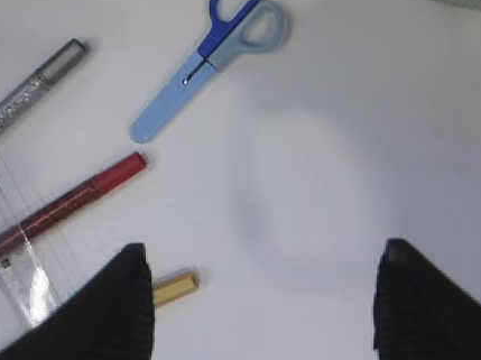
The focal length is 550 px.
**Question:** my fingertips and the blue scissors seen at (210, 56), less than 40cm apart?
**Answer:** yep

